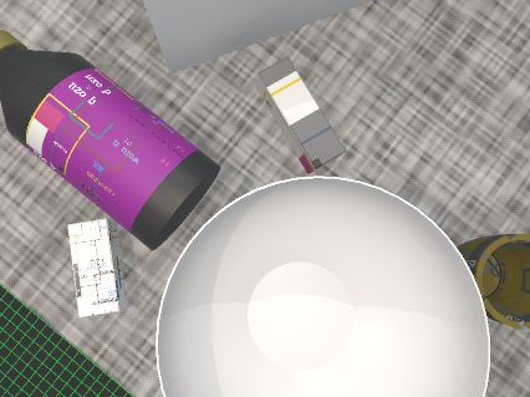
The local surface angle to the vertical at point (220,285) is 54 degrees.
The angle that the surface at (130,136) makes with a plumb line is 69 degrees.
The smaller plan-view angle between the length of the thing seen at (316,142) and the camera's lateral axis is 59 degrees.
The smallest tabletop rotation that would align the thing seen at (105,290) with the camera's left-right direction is 80 degrees.
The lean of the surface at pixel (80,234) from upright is 90 degrees.
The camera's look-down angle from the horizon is 83 degrees.
